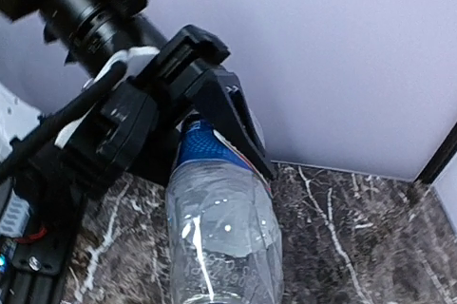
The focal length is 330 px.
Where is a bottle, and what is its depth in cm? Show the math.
Position in the image: (223, 230)
Opposite edges: (171, 261), (280, 260)
Apparent size = sqrt((280 - 171)**2 + (261 - 260)**2) = 109 px
Real size ~ 4.0 cm
Depth = focal length * real size / apparent size = 330 * 4.0 / 109 = 12.1 cm
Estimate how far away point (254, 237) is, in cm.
11.9
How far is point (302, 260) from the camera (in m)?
0.455
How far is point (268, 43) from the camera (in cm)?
46.7
